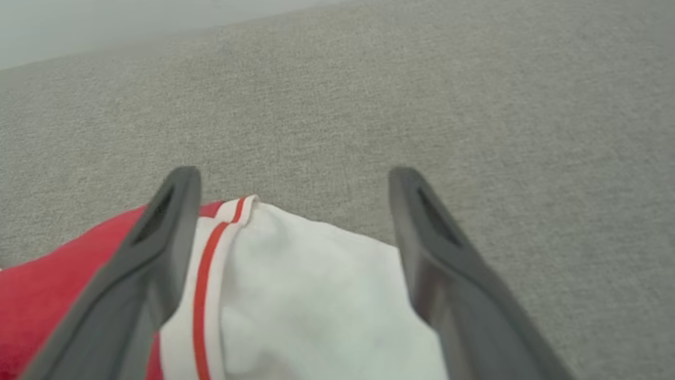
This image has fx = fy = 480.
1. does pixel (606, 216) sit closer to the lens than pixel (216, 154) does
Yes
2. What's the range from the camera to pixel (282, 260)? Tell me briefly.
The depth of pixel (282, 260) is 177 mm.
3. Guess how far pixel (444, 58) is from the lens. Tell me briefly.
From the lens, pixel (444, 58) is about 303 mm away.
4. what's the gap in depth from pixel (280, 341) to pixel (416, 44)
Tell me briefly.
In this image, pixel (416, 44) is behind pixel (280, 341) by roughly 171 mm.
5. is pixel (169, 342) further away than 180 mm from cam
No
6. how far pixel (169, 342) from pixel (216, 154)
Tell me briefly.
Pixel (169, 342) and pixel (216, 154) sit about 141 mm from each other.
7. I need the actual distance from pixel (282, 260) to pixel (444, 58), not the on-screen one. Tell me briefly.
Straight-line distance, pixel (282, 260) to pixel (444, 58): 188 mm.
